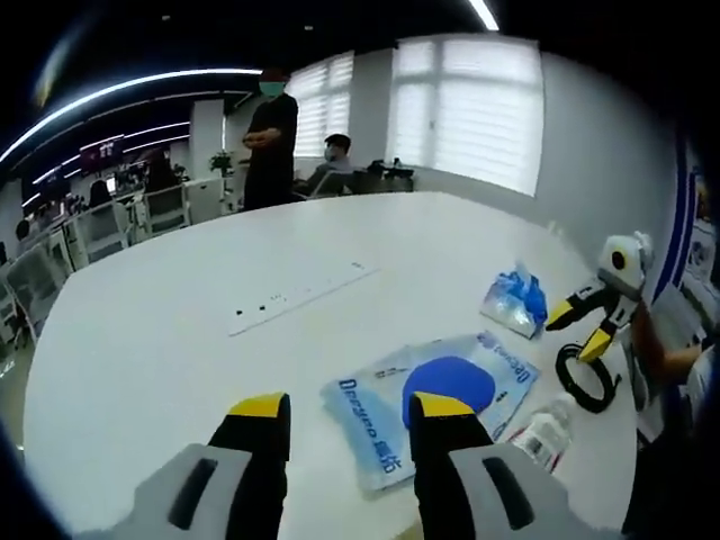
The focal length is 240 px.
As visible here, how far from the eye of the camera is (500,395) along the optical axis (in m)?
0.196

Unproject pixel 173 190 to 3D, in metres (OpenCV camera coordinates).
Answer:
(-1.936, -1.008, 1.848)

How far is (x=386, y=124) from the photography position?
238.9 cm

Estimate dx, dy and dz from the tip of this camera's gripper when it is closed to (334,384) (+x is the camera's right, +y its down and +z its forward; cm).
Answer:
(-1.5, 3.6, 7.1)

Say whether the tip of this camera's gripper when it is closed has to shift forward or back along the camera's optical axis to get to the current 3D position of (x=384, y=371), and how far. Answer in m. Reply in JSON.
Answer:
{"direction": "forward", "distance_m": 0.092}

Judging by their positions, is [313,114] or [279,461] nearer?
[279,461]

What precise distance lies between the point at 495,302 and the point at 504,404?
0.174 meters

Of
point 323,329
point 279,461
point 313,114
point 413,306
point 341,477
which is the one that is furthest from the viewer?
point 313,114

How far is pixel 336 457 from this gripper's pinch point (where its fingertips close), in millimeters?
96

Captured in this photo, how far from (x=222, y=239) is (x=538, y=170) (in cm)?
235.7

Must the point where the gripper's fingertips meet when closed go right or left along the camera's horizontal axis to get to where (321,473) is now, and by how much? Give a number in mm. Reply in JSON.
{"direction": "left", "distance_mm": 24}

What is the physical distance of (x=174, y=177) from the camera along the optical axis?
1993 millimetres

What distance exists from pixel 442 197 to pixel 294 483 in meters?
1.599

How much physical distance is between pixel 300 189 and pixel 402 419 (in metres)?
2.348

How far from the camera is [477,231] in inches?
30.37

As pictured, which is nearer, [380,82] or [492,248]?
[492,248]

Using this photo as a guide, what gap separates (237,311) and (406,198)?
1079 millimetres

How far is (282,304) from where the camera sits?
1.085 ft

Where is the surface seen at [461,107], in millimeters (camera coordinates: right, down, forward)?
(1081, -1800, 1732)

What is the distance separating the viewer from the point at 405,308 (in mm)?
344

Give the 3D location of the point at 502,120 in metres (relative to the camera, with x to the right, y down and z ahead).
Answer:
(1.380, -1.540, 1.510)

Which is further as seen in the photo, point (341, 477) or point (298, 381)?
point (298, 381)

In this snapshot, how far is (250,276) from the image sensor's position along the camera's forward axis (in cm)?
39.2

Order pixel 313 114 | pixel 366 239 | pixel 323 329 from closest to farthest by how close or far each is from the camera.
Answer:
1. pixel 323 329
2. pixel 366 239
3. pixel 313 114

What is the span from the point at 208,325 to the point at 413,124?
9.233 feet

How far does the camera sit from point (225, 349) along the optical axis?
24.5 cm

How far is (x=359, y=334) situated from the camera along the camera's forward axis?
11.42 inches
